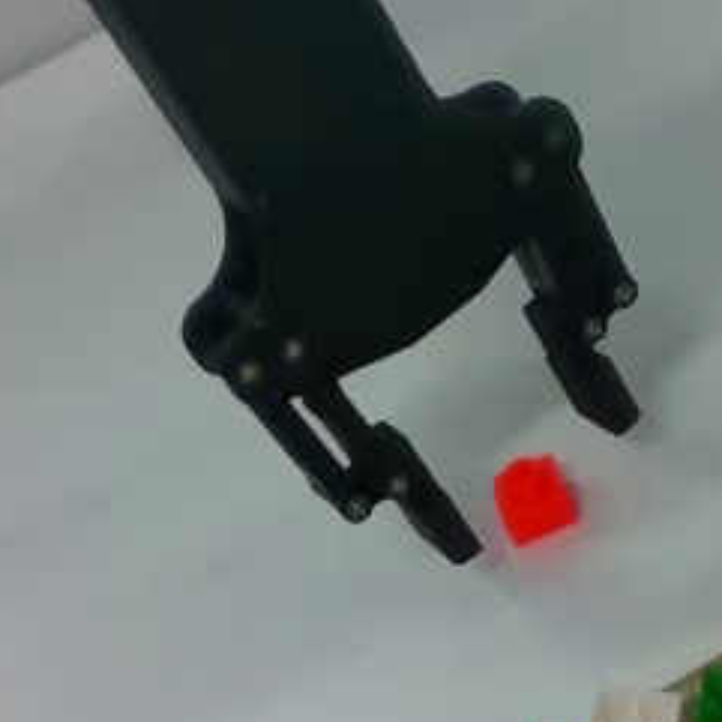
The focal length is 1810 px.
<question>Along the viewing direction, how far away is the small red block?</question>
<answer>39.7 centimeters</answer>
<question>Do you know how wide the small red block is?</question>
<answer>1.7 centimeters</answer>
